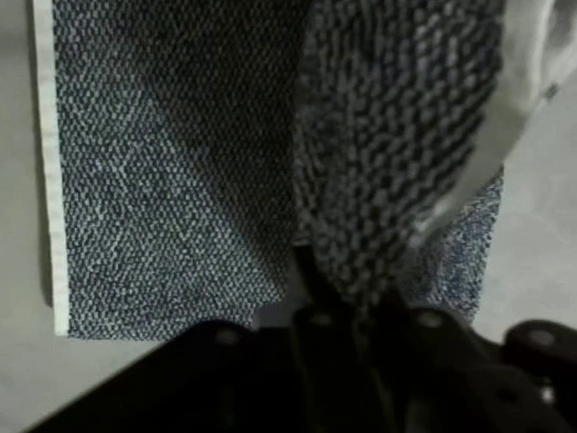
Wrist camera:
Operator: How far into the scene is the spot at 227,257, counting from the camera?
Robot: 33.8 cm
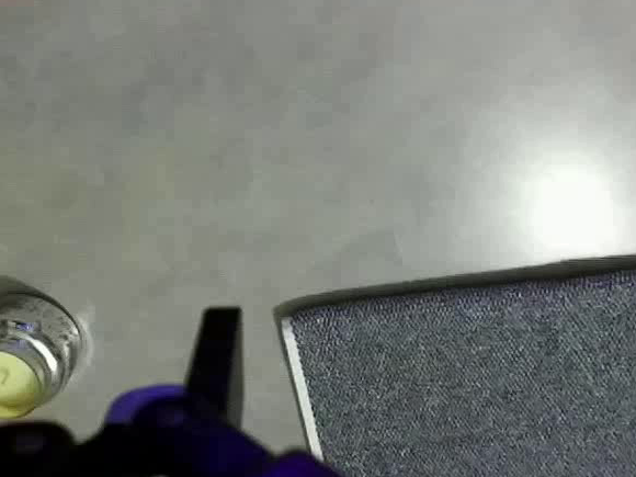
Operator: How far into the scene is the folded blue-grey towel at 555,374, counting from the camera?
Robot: 59.5 cm
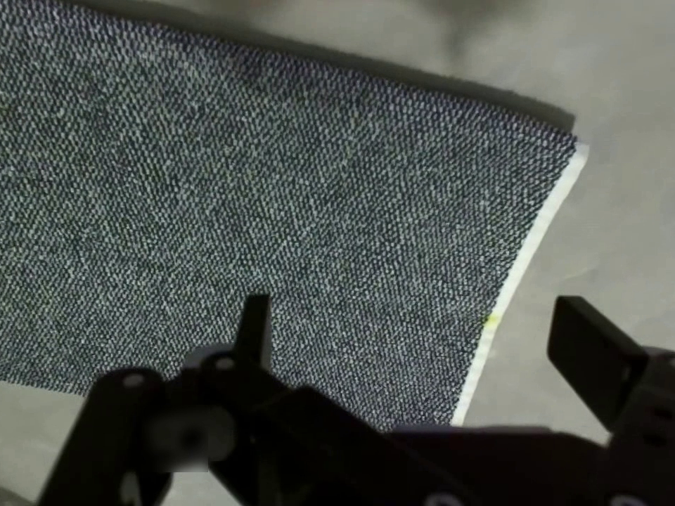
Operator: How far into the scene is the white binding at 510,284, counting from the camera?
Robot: 30.9 cm
